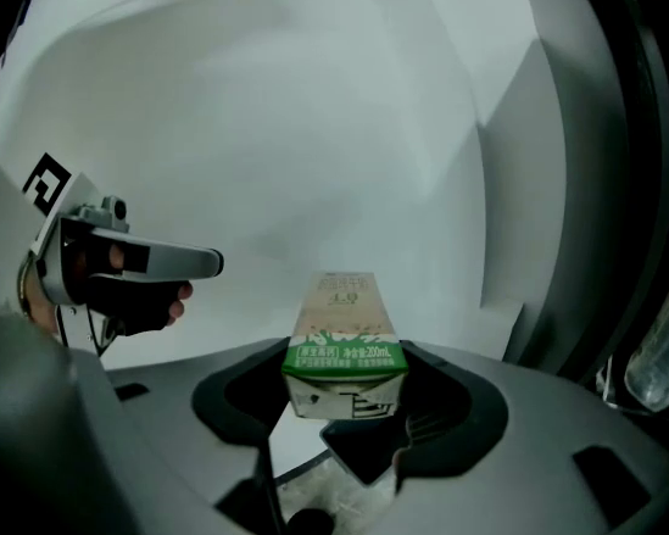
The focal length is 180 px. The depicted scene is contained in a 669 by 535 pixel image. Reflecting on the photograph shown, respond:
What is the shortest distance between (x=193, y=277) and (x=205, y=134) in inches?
8.13

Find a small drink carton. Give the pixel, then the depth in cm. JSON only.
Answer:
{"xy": [341, 315], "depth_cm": 9.9}

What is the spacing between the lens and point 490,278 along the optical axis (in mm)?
403

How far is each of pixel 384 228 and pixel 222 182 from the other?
30.6cm

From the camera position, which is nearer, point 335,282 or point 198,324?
point 335,282

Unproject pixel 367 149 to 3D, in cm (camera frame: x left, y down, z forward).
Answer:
(-6.1, -22.9, 31.2)

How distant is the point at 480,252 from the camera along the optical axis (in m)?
0.354

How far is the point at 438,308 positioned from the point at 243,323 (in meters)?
0.542

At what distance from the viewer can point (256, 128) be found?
0.716ft

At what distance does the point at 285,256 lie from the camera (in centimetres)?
28.7

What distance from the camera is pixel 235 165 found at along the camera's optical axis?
220 millimetres

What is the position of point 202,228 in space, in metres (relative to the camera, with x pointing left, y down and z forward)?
(0.178, -0.050, 0.219)

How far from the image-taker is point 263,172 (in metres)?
0.242

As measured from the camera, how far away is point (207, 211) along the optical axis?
218 mm

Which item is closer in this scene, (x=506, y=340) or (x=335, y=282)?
(x=335, y=282)

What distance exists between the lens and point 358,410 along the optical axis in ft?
0.239

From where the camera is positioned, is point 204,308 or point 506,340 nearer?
point 204,308

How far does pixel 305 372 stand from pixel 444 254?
0.487 m
